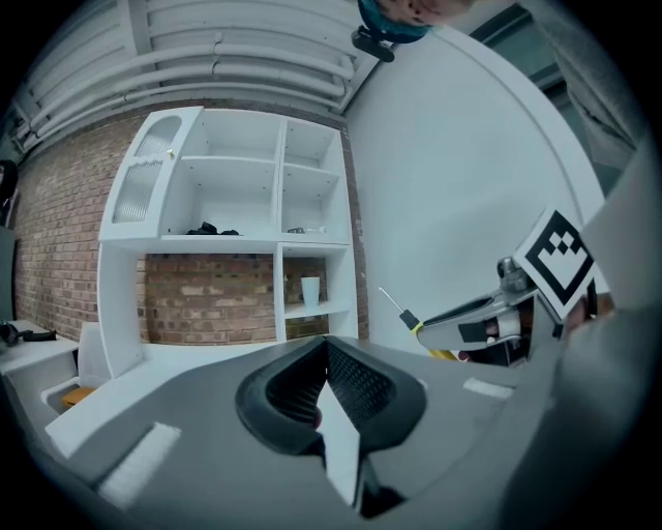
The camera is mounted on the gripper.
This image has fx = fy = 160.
point (441, 219) depth estimate ... 603 mm
nearer of point (280, 208) and point (410, 228) ... point (280, 208)
point (362, 181) distance from viewpoint ... 1073 mm
distance camera to point (299, 198) ... 820 mm
range to point (295, 360) ... 74 mm
point (349, 396) camera depth ... 80 mm
